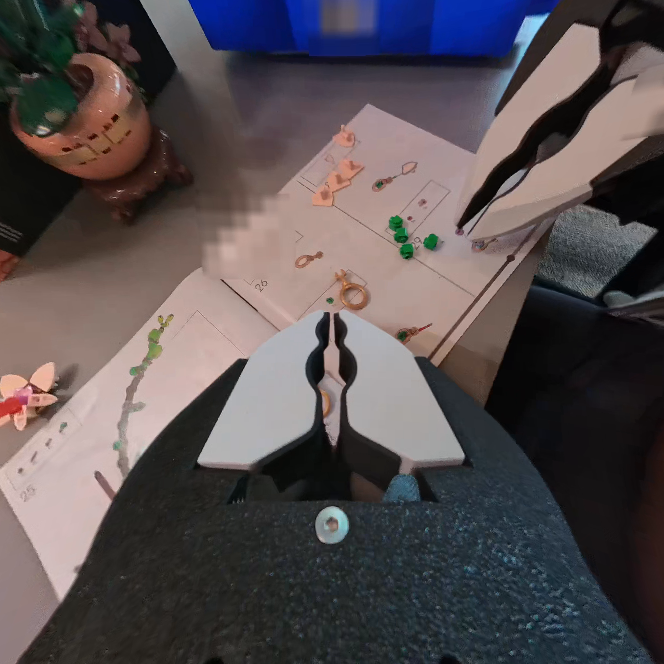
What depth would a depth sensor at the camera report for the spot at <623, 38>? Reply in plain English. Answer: About 12.1 centimeters.
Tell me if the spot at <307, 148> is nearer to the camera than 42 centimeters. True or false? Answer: True
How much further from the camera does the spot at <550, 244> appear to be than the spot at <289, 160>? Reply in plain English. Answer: Approximately 66.8 centimeters.
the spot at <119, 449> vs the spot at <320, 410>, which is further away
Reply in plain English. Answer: The spot at <119, 449> is further.
